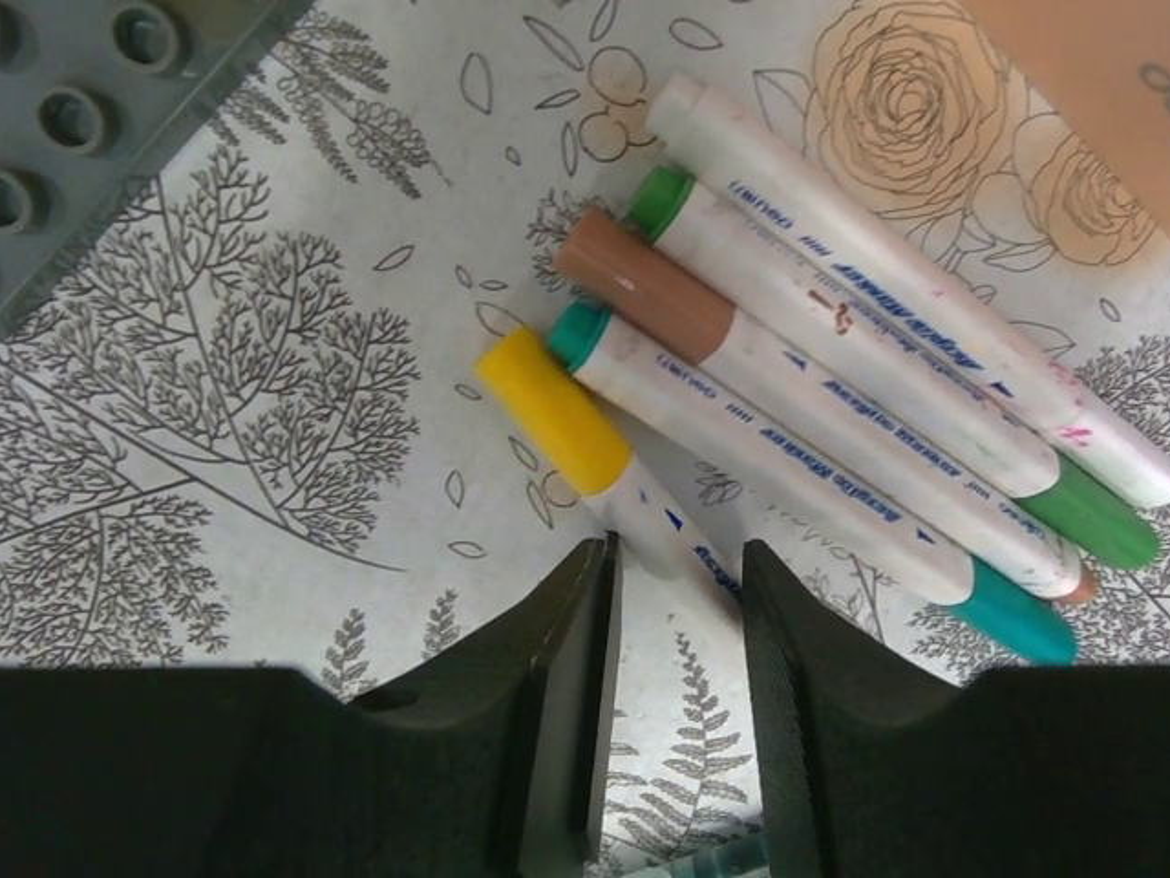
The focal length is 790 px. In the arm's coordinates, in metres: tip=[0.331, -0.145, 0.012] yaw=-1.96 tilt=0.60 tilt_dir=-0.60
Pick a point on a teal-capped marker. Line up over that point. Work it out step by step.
Teal-capped marker: at (787, 485)
Where the gripper would land: (676, 546)
Gap right in the picture: about 0.020 m
Gap up in the picture: about 0.012 m
Picture right, in the arm's axes = (cos(yaw), sin(yaw)) = (cos(-1.96), sin(-1.96)) = (-0.379, -0.925)
Picture up, in the arm's axes = (-sin(yaw), cos(yaw)) = (0.925, -0.379)
Move = gap right * picture right + gap up * picture up = 0.020 * (-0.379, -0.925) + 0.012 * (0.925, -0.379) = (0.004, -0.023) m
Target = tip + move = (0.331, -0.145) + (0.004, -0.023) = (0.335, -0.168) m
Length of the move = sqrt(0.004^2 + (-0.023)^2) = 0.023 m
Lined up before the move (within 0.02 m)? 0.023 >= 0.02, so no
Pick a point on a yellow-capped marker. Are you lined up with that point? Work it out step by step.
Yellow-capped marker: at (576, 439)
Where the gripper would land: (676, 546)
Gap right in the picture: about -0.018 m
Gap up in the picture: about 0.023 m
Picture right, in the arm's axes = (cos(yaw), sin(yaw)) = (cos(-1.96), sin(-1.96)) = (-0.379, -0.925)
Picture up, in the arm's axes = (-sin(yaw), cos(yaw)) = (0.925, -0.379)
Move = gap right * picture right + gap up * picture up = -0.018 * (-0.379, -0.925) + 0.023 * (0.925, -0.379) = (0.028, 0.008) m
Target = tip + move = (0.331, -0.145) + (0.028, 0.008) = (0.359, -0.137) m
Length of the move = sqrt(0.028^2 + 0.008^2) = 0.029 m
Lined up (within 0.02 m)? 0.029 >= 0.02, so no
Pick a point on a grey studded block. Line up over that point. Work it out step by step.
Grey studded block: at (37, 147)
Where the gripper would land: (676, 546)
Gap right in the picture: about -0.094 m
Gap up in the picture: about 0.069 m
Picture right, in the arm's axes = (cos(yaw), sin(yaw)) = (cos(-1.96), sin(-1.96)) = (-0.379, -0.925)
Picture up, in the arm's axes = (-sin(yaw), cos(yaw)) = (0.925, -0.379)
Move = gap right * picture right + gap up * picture up = -0.094 * (-0.379, -0.925) + 0.069 * (0.925, -0.379) = (0.099, 0.061) m
Target = tip + move = (0.331, -0.145) + (0.099, 0.061) = (0.430, -0.084) m
Length of the move = sqrt(0.099^2 + 0.061^2) = 0.116 m
Lined up before the move (within 0.02 m)? 0.116 >= 0.02, so no
